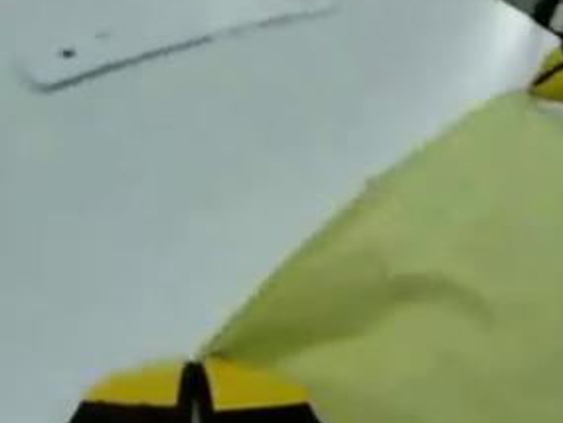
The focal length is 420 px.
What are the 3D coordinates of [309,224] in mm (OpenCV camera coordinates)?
(12, 6, 187)

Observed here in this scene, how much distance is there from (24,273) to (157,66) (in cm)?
15.7

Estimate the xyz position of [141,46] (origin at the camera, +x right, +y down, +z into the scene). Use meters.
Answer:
(-0.089, -0.109, 0.249)

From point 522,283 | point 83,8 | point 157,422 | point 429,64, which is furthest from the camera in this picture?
point 429,64

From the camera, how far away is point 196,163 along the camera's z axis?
0.20 metres

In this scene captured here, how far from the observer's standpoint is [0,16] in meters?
0.25

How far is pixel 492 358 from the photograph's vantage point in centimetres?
15.7

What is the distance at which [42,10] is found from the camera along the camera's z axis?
266mm

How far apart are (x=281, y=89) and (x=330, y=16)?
0.479 feet

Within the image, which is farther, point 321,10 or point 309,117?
point 321,10

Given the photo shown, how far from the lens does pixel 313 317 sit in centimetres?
14.5

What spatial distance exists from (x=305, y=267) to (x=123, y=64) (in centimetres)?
17.4

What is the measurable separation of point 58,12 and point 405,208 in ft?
0.93

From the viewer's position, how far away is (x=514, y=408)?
5.70 inches

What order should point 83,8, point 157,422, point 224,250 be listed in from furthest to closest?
point 83,8 → point 224,250 → point 157,422

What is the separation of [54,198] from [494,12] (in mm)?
639

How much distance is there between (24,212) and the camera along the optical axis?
6.05 inches

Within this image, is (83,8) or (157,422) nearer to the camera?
(157,422)

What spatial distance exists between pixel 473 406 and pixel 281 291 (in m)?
0.09

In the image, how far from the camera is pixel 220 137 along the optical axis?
0.21 m

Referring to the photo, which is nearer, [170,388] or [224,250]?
[170,388]

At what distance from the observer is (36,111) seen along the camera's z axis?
19.3cm

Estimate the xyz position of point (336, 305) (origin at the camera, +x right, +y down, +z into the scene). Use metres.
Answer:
(0.021, 0.034, 0.149)
